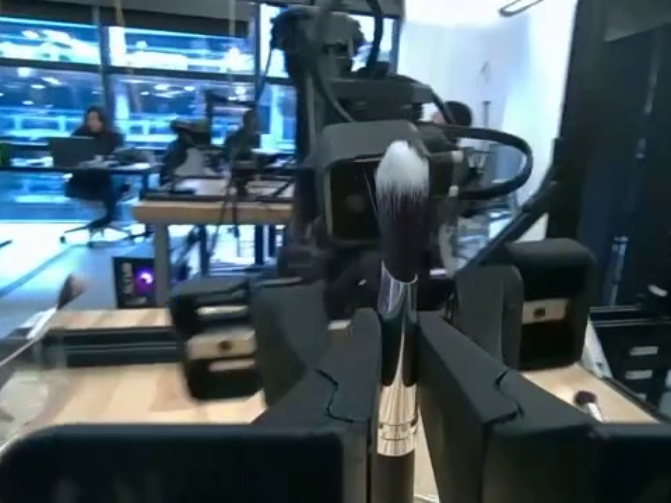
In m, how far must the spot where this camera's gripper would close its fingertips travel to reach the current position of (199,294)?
0.12

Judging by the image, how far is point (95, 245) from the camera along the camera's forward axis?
4.01 metres

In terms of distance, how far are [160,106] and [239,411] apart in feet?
13.66

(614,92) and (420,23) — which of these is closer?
(614,92)

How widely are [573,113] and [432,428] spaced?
624 mm

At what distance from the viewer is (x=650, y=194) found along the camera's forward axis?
2239 mm

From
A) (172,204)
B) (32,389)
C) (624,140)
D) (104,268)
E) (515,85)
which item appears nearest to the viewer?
(32,389)

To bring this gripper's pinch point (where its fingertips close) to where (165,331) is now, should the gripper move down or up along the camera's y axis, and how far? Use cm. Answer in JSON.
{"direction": "down", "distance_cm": 9.1}

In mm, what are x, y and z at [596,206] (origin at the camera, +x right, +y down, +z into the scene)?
(1564, -273, 2628)

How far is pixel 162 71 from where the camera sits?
4055 millimetres

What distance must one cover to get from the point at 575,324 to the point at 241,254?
116.20 inches

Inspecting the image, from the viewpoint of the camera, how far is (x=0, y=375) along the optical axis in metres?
0.43

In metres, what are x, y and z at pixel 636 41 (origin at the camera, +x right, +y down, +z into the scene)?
(1.623, -1.135, 2.346)

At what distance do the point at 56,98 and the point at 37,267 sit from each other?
4.931 ft

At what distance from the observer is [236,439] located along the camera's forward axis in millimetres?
35

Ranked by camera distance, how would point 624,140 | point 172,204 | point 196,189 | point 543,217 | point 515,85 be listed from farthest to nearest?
point 515,85
point 624,140
point 196,189
point 172,204
point 543,217

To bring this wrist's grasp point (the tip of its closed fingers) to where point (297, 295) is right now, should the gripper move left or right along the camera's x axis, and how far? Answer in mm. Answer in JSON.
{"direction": "left", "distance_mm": 31}

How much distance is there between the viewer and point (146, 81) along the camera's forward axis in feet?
13.26

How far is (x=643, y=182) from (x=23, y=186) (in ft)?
14.61

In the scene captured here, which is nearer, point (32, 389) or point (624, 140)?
point (32, 389)

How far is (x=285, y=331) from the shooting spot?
0.17m

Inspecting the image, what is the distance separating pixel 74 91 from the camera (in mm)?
3975

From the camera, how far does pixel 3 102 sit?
392.6cm

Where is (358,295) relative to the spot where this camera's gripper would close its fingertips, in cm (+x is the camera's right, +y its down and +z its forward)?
(-0.5, -0.1, 9.2)

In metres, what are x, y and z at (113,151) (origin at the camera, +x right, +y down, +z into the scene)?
(-1.768, -0.800, 3.703)

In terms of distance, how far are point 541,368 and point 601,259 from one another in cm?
278.7
